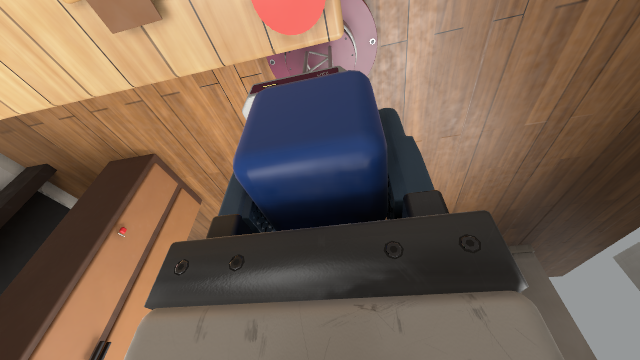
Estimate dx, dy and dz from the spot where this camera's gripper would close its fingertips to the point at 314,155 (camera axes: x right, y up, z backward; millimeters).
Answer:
(-5, -10, 62)

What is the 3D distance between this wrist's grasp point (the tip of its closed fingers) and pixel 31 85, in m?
0.622

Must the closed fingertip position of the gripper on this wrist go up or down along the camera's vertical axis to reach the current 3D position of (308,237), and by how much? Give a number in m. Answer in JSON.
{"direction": "down", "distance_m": 0.034}

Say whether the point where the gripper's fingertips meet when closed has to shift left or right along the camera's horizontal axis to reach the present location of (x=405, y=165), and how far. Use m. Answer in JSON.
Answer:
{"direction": "right", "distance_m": 0.026}

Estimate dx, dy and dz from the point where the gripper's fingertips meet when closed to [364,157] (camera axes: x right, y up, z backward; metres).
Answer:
(0.009, -0.011, 0.063)

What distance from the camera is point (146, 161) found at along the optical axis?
1.750m

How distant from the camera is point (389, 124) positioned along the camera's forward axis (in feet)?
0.333

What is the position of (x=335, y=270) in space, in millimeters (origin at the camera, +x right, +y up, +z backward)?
(4, -23, -61)

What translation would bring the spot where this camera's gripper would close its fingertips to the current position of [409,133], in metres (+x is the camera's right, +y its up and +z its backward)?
(0.609, 0.301, -1.515)

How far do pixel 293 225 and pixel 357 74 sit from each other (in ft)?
0.204

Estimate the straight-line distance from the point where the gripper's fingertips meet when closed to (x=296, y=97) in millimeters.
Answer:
47

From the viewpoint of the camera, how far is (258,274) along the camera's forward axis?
0.064 m

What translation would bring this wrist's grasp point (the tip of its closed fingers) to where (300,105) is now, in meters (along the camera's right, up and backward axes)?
(-0.011, 0.008, 0.048)

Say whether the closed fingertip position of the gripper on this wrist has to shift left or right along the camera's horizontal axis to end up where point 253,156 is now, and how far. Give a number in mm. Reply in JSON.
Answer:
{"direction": "left", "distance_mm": 24}

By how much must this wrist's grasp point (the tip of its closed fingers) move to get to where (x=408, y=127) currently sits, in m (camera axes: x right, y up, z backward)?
(0.588, 0.334, -1.477)

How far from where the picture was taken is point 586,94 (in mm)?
1415

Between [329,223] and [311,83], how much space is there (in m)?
0.054

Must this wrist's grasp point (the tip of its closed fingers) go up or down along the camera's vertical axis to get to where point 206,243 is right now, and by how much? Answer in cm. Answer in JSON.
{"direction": "down", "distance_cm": 3.7}

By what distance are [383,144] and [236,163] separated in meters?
0.044

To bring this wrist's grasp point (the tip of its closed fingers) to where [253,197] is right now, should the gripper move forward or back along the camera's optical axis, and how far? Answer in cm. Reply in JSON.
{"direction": "back", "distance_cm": 4.9}
